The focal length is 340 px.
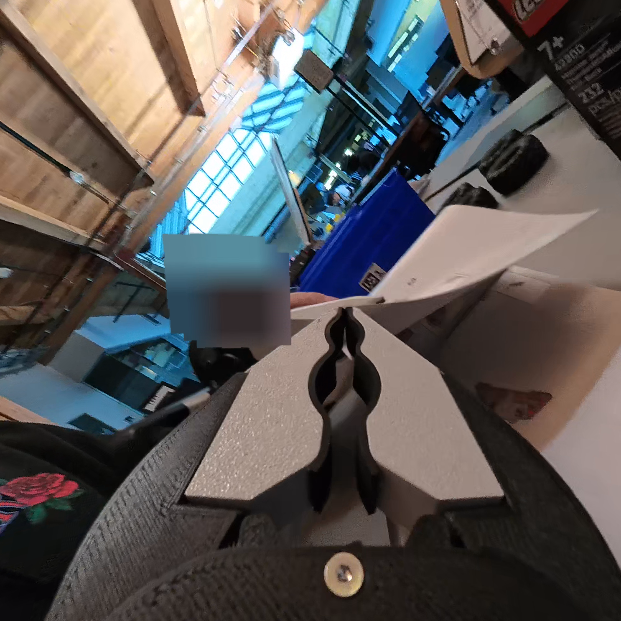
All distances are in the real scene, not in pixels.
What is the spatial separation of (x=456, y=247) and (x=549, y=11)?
0.395ft

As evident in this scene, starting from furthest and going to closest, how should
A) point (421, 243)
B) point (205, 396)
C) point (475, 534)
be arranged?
point (205, 396) → point (421, 243) → point (475, 534)

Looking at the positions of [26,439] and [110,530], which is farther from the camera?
[26,439]

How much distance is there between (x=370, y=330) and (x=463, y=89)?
7.804ft

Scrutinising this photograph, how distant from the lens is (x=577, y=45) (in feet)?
0.576

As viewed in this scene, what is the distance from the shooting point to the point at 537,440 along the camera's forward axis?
13.7 cm

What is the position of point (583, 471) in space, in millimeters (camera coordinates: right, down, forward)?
(105, 62, 112)

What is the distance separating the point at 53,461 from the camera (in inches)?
14.27

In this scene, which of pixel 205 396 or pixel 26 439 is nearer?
pixel 205 396

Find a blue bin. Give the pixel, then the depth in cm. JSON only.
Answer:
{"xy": [368, 238], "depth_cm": 49.4}

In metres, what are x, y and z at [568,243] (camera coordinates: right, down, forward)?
(0.171, -0.043, 0.210)

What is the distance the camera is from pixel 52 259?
4728 millimetres

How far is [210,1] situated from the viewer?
4.420 meters

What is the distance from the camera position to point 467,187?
16.35 inches

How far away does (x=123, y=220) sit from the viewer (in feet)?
17.519

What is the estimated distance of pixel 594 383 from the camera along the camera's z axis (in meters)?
0.131

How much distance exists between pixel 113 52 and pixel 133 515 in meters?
4.747

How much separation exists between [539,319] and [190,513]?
0.203 metres
